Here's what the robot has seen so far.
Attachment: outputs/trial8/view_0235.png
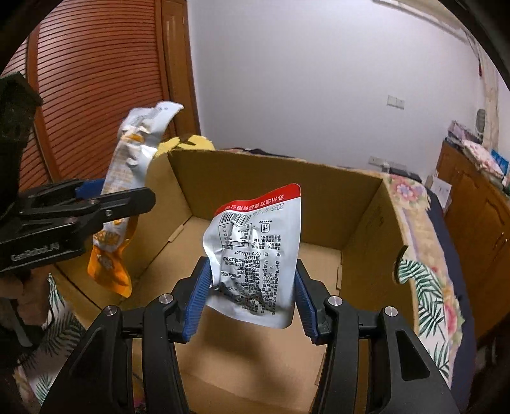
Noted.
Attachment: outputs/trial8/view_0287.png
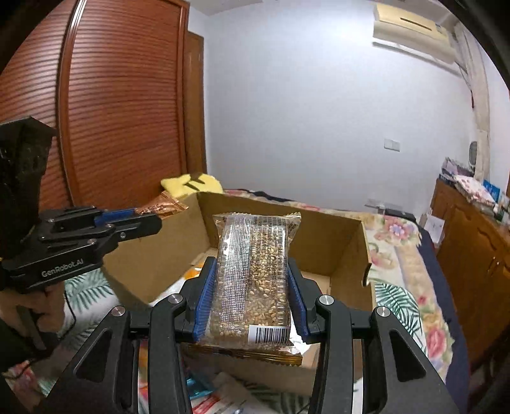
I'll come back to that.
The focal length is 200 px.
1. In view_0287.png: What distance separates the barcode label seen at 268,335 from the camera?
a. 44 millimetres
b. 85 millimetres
b. 85 millimetres
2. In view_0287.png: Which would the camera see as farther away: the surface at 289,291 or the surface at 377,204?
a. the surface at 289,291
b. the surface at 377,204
b. the surface at 377,204
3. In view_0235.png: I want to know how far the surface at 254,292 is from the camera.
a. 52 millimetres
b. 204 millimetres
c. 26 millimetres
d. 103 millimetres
d. 103 millimetres
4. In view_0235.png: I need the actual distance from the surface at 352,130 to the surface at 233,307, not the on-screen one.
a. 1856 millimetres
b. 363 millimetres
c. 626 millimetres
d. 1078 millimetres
a. 1856 millimetres
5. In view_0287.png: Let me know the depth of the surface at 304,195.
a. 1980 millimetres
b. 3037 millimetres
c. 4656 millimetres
a. 1980 millimetres
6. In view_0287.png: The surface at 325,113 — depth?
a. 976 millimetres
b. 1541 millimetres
b. 1541 millimetres
